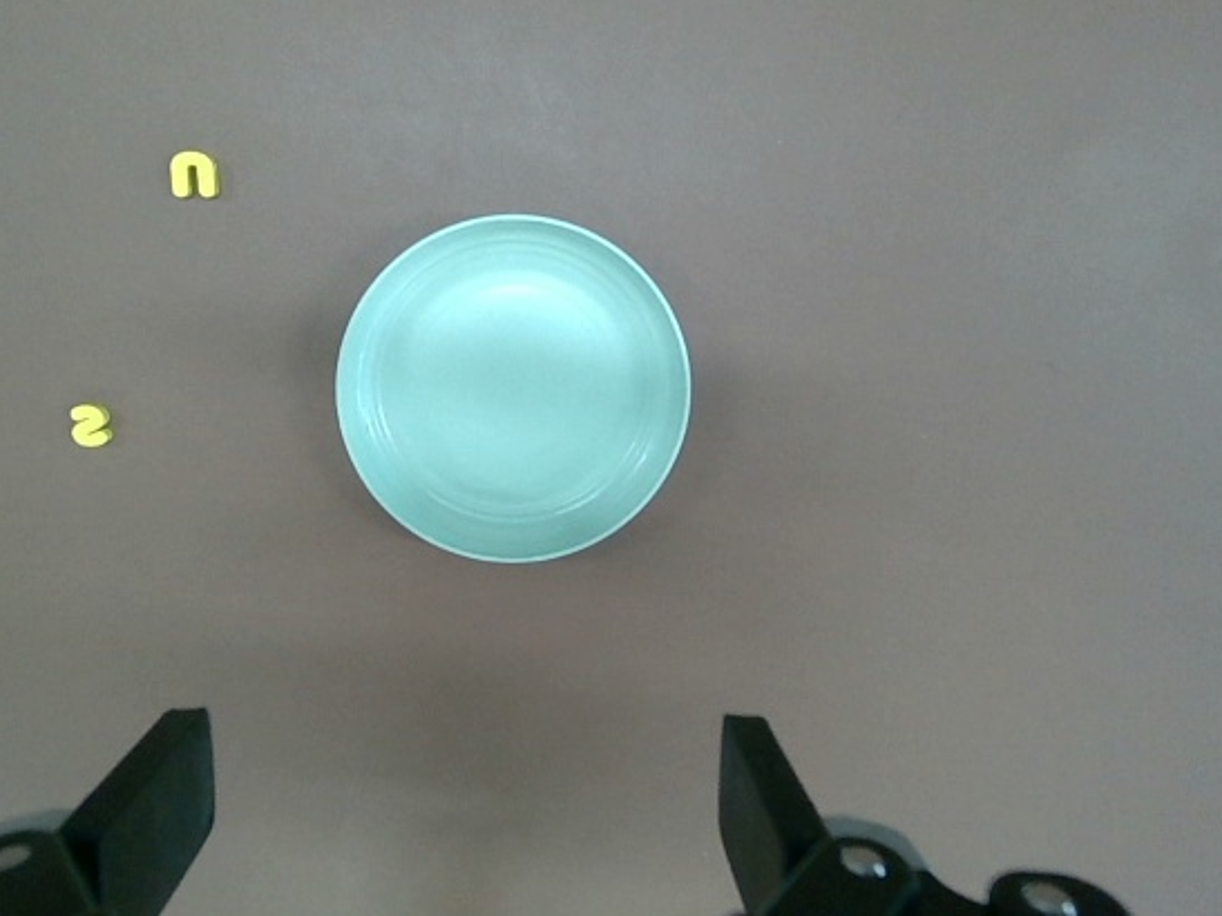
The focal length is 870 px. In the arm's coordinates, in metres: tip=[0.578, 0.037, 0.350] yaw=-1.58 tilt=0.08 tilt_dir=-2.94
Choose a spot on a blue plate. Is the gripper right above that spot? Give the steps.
Blue plate: pixel (514, 367)
Spot straight below the gripper: (497, 406)
Offset right in the picture: about 0.011 m
Offset up in the picture: about 0.022 m
Picture right, in the arm's axes = (cos(yaw), sin(yaw)) = (cos(-1.58), sin(-1.58)) = (-0.009, -1.000)
Picture up, in the arm's axes = (-sin(yaw), cos(yaw)) = (1.000, -0.009)
Move = offset right * picture right + offset up * picture up = 0.011 * (-0.009, -1.000) + 0.022 * (1.000, -0.009) = (0.022, -0.011) m
Goal = tip + move = (0.578, 0.037) + (0.022, -0.011) = (0.600, 0.026) m
Length of the move = sqrt(0.022^2 + (-0.011)^2) = 0.025 m
Lined up (within 0.02 m)? 0.025 >= 0.02, so no
